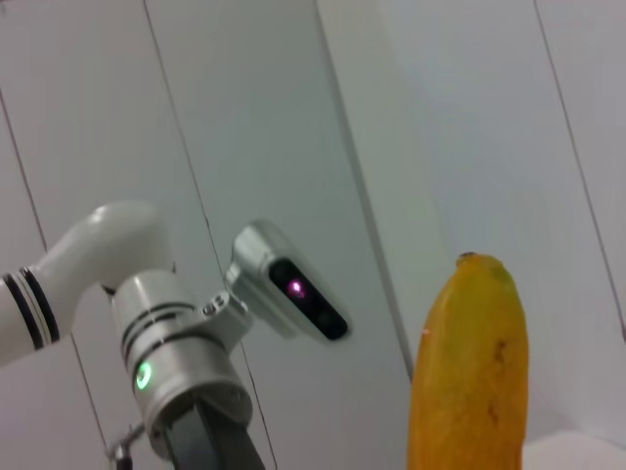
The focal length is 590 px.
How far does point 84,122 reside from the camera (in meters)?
1.426

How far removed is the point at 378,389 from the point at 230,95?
806mm

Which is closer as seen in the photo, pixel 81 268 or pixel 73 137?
pixel 81 268

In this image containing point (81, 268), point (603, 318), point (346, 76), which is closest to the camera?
point (81, 268)

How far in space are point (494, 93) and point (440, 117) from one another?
174mm

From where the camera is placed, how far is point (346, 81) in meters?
1.327

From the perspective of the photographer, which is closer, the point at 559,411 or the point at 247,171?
the point at 559,411

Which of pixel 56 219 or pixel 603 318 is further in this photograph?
pixel 56 219

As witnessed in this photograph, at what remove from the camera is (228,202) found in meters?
1.443

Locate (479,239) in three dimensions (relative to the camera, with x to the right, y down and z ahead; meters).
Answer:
(0.231, 0.003, 0.857)

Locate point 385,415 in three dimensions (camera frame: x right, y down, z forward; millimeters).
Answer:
(164, 443, 1475)

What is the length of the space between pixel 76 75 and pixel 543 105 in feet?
3.846

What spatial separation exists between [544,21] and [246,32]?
0.992 meters

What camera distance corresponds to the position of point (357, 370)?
1467 mm

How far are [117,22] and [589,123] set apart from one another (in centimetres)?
120.9

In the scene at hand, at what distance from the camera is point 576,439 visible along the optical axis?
69.4 centimetres

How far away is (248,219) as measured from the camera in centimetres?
144.5

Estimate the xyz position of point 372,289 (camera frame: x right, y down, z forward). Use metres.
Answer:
(0.130, 0.129, 1.461)

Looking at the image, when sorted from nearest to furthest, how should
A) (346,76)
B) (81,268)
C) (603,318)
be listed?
(81,268)
(603,318)
(346,76)

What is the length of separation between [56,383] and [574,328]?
3.922ft

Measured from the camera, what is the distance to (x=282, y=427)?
1.459 meters

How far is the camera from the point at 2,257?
1416mm

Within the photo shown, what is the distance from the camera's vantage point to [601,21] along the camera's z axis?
497mm
